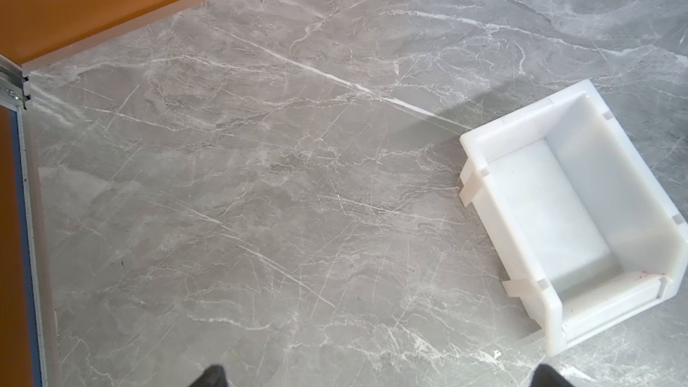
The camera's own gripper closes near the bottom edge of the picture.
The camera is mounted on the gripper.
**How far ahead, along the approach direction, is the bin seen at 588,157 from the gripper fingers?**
8.3 inches

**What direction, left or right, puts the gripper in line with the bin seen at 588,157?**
right

